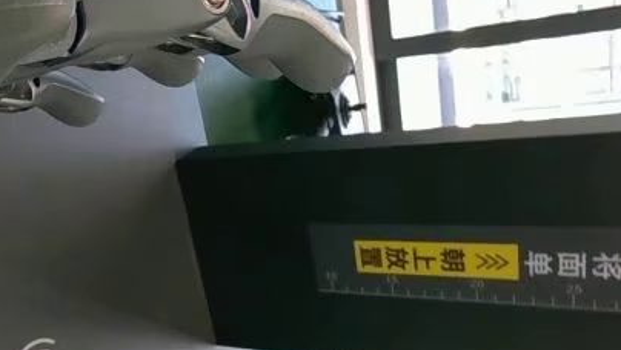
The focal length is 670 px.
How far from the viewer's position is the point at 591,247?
0.350m

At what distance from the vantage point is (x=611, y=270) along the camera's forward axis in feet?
1.150

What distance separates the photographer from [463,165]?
354 mm

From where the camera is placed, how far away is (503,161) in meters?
0.349

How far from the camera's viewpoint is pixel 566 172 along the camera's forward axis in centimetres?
34.3

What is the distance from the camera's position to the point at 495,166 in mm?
350

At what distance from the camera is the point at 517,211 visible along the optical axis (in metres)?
0.354

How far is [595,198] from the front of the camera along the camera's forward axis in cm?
34.3

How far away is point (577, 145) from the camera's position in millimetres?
339
